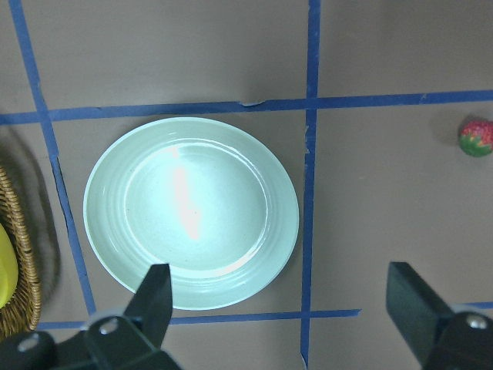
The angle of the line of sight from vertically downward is 22°.
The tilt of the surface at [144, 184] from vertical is 88°.
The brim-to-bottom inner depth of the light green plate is 2 cm.
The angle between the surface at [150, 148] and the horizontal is 23°.
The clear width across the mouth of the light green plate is 19 cm.
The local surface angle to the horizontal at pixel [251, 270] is 30°.
